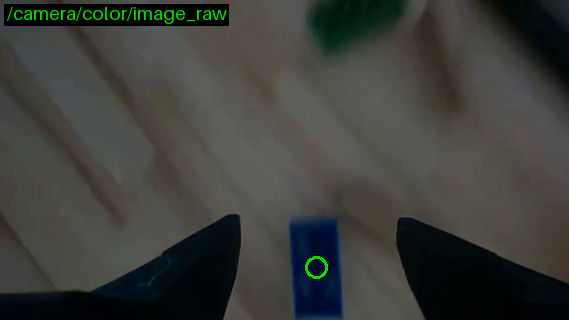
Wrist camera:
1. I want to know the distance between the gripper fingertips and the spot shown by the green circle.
3.9 inches
